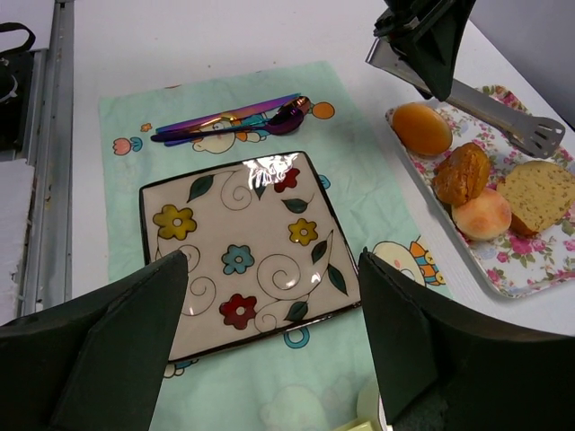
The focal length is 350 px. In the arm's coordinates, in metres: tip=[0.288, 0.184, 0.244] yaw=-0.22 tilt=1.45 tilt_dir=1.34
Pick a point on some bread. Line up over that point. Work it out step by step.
Bread: at (537, 189)
Spot straight below the gripper: (267, 361)
Gap right in the picture ≈ 0.320 m
Gap up in the picture ≈ 0.194 m
Picture right, in the arm's axes = (cos(yaw), sin(yaw)) = (cos(-0.22), sin(-0.22)) = (0.976, -0.218)
Picture up, in the arm's axes = (-sin(yaw), cos(yaw)) = (0.218, 0.976)
Move = gap right · picture right + gap up · picture up = 0.320 · (0.976, -0.218) + 0.194 · (0.218, 0.976) = (0.355, 0.120) m
Target = tip + move = (0.288, 0.184) + (0.355, 0.120) = (0.643, 0.304) m
Length of the move = √(0.355² + 0.120²) = 0.375 m
Lined up already (within 0.02 m)? 0.375 ≥ 0.02, so no
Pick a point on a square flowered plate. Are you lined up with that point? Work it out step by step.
Square flowered plate: at (254, 224)
Spot straight below the gripper: (267, 361)
Gap right in the picture ≈ -0.021 m
Gap up in the picture ≈ 0.147 m
Picture right, in the arm's axes = (cos(yaw), sin(yaw)) = (cos(-0.22), sin(-0.22)) = (0.976, -0.218)
Picture up, in the arm's axes = (-sin(yaw), cos(yaw)) = (0.218, 0.976)
Move = gap right · picture right + gap up · picture up = -0.021 · (0.976, -0.218) + 0.147 · (0.218, 0.976) = (0.012, 0.148) m
Target = tip + move = (0.288, 0.184) + (0.012, 0.148) = (0.300, 0.332) m
Length of the move = √(0.012² + 0.148²) = 0.148 m
Lined up (within 0.02 m)? 0.148 ≥ 0.02, so no
